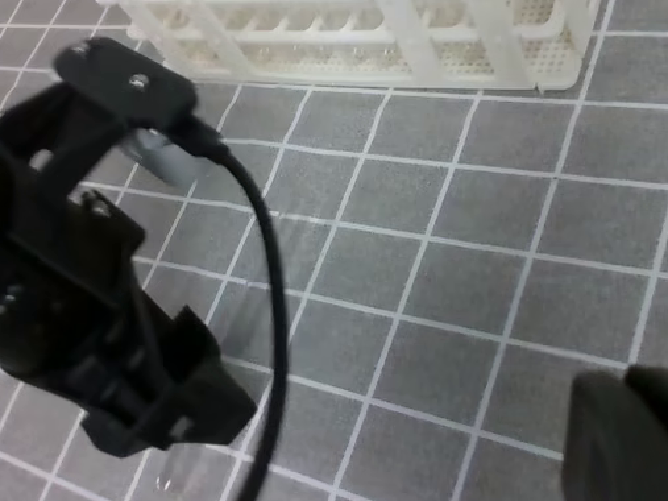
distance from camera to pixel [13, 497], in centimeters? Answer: Roughly 38.1 centimeters from the viewpoint.
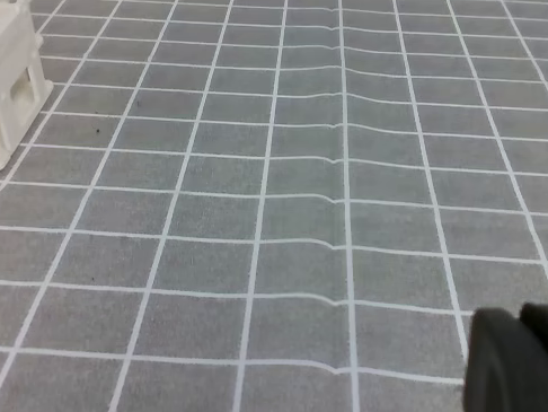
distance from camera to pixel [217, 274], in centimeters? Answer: Roughly 32.1 centimeters from the viewpoint.
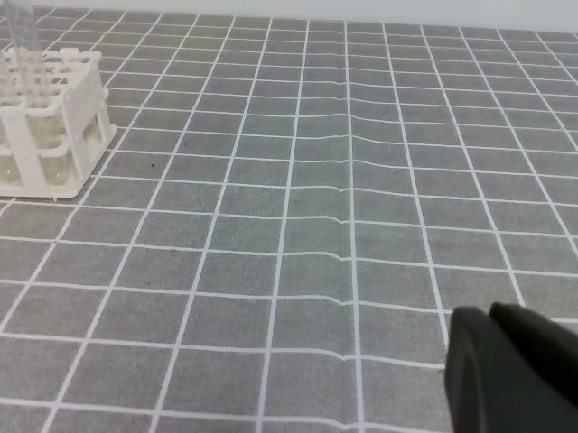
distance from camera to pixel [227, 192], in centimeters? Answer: Roughly 39.4 centimeters from the viewpoint.
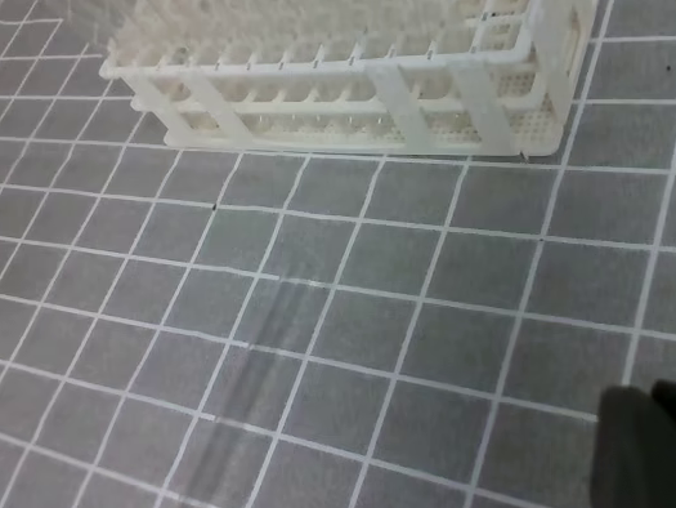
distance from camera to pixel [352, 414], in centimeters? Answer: Roughly 34.5 centimeters from the viewpoint.
